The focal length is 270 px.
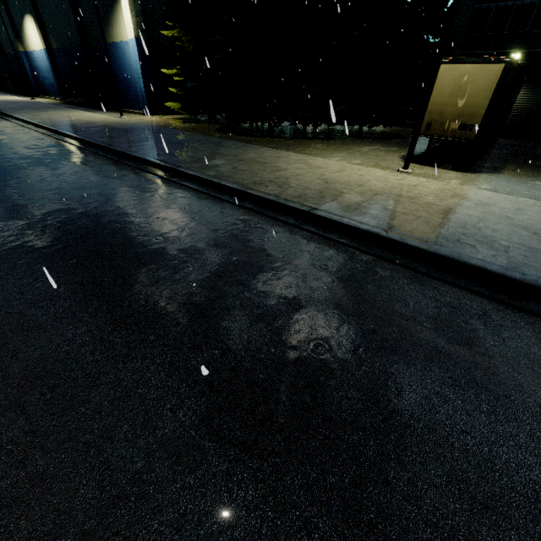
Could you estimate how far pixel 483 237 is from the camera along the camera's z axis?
5.45 m

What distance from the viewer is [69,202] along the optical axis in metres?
6.84

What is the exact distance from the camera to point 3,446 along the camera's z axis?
229 centimetres

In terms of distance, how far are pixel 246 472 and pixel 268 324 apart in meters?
1.68

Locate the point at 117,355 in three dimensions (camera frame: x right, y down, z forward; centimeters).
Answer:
(-174, 97, 309)

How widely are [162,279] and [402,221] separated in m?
5.04

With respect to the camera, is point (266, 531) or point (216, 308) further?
point (216, 308)

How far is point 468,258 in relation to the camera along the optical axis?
4.66 meters

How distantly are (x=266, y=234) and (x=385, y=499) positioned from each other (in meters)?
4.57

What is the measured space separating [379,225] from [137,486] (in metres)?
5.61

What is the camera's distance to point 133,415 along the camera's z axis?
8.34 feet

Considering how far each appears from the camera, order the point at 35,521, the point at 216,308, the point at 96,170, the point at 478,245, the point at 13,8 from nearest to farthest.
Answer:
the point at 35,521 → the point at 216,308 → the point at 478,245 → the point at 96,170 → the point at 13,8

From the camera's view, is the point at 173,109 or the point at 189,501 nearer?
the point at 189,501

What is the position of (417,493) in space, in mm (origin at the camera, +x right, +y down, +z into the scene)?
(1153, 1751, 2127)

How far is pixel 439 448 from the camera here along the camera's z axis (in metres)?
2.40

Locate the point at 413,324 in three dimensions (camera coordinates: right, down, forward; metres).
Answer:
(1.95, 0.73, 3.69)

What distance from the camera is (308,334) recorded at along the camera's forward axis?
11.4 ft

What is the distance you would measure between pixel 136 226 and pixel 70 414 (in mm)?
4143

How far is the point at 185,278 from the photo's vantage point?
4.36 metres

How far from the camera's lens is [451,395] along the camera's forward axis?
2.84 meters

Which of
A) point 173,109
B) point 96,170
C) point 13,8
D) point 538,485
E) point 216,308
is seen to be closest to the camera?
point 538,485

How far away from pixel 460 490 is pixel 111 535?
2626 mm

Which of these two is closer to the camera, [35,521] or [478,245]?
[35,521]
